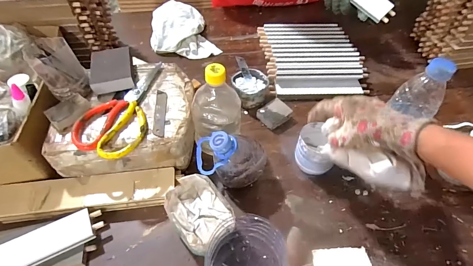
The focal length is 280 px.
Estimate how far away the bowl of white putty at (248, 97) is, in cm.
61.3
